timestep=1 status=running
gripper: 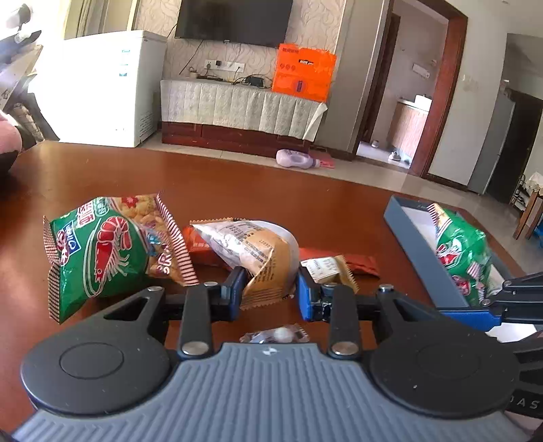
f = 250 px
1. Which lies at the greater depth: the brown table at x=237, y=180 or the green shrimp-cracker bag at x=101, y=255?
the brown table
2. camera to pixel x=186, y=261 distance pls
0.19 m
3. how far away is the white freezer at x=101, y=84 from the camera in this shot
1.29 m
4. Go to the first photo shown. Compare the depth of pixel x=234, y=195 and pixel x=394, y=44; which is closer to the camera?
pixel x=234, y=195
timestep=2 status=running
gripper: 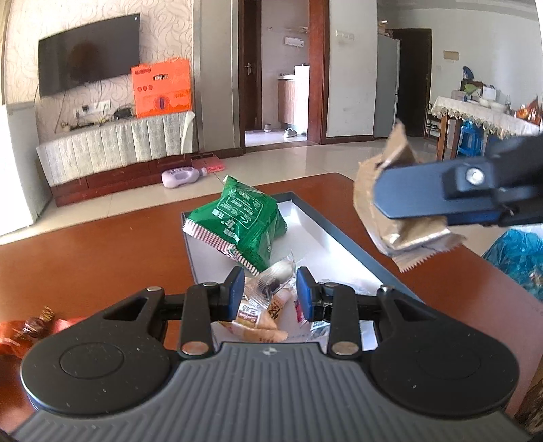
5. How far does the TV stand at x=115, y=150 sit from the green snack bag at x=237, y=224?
1.68 m
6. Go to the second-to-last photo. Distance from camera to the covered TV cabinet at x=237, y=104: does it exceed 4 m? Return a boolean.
false
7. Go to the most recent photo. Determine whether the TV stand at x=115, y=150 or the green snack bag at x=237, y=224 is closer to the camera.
the green snack bag
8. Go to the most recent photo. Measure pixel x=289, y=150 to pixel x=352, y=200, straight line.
2.12 m
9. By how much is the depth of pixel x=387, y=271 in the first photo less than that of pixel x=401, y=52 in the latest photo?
2.94 m
